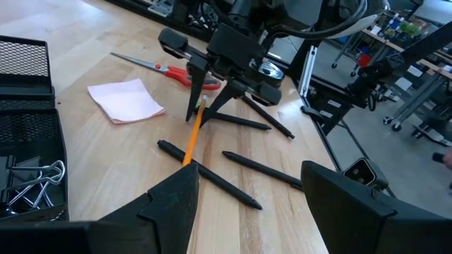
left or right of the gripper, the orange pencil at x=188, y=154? Left.
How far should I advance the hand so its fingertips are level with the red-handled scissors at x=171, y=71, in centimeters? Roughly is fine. About 32 centimeters.
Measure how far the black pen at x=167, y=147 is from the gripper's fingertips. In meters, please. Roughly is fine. About 0.18 meters.
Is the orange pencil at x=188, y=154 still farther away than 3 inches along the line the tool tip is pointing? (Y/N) Y.
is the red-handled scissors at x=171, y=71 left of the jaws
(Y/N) Y.
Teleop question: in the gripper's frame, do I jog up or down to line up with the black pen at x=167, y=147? Down.
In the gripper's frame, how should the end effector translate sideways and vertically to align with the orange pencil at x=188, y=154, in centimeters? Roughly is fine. Left 6 centimeters / down 7 centimeters.
